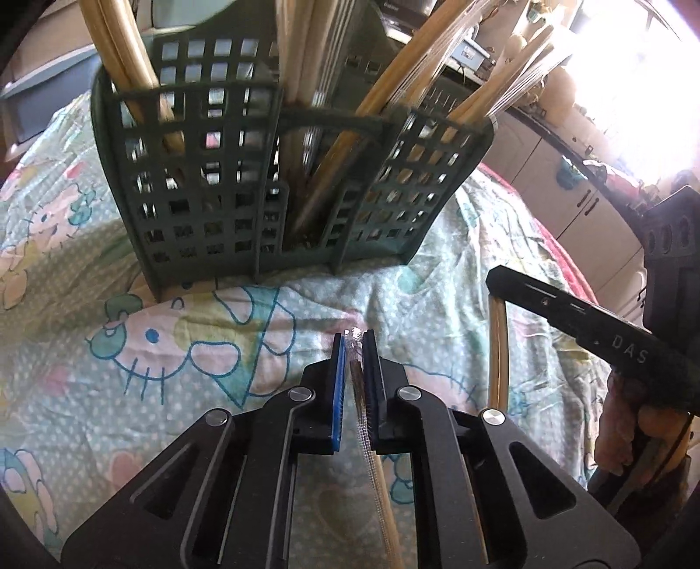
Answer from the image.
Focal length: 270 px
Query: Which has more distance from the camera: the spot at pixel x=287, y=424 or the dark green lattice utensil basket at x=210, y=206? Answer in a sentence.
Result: I'd go with the dark green lattice utensil basket at x=210, y=206.
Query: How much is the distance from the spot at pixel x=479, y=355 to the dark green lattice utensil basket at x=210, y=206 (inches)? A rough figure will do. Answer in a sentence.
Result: I get 7 inches.
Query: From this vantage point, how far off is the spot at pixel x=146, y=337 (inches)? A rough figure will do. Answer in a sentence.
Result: That's 4 inches.
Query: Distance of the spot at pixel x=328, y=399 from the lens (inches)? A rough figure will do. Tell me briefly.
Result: 3 inches.
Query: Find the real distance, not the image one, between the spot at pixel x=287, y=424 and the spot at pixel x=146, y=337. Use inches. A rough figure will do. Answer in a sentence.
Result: My estimate is 3 inches.
